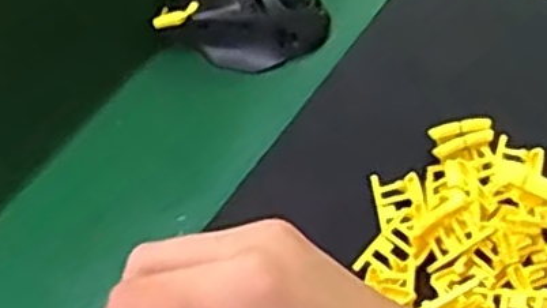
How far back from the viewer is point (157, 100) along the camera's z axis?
21.37 inches

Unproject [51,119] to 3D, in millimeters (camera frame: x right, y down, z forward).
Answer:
(-183, -29, 718)

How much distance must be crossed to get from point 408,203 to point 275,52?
145mm

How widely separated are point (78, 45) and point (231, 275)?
1.516ft

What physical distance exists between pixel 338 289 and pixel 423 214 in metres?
0.154

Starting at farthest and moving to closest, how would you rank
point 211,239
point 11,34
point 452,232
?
1. point 11,34
2. point 452,232
3. point 211,239

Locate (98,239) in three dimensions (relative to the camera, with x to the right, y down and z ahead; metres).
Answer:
(-0.100, 0.048, 0.499)

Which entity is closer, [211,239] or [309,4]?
[211,239]

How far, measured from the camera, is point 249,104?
0.539 metres

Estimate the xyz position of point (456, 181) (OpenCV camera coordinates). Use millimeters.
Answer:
(98, 15, 456)

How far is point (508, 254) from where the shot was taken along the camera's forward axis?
434 mm

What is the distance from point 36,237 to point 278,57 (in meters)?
0.184

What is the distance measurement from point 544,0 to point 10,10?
0.408m

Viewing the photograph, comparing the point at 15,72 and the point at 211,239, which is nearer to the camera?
the point at 211,239

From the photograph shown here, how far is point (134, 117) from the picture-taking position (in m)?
0.535

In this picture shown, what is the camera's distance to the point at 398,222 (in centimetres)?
46.0

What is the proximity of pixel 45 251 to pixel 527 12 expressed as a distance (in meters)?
0.336

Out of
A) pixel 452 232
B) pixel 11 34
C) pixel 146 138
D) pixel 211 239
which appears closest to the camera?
pixel 211 239

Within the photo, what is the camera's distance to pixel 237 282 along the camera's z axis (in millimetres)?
303

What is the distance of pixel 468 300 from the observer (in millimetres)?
422

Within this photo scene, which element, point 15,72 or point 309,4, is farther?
point 15,72

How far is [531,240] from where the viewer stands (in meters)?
0.437

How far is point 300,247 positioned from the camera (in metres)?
0.323
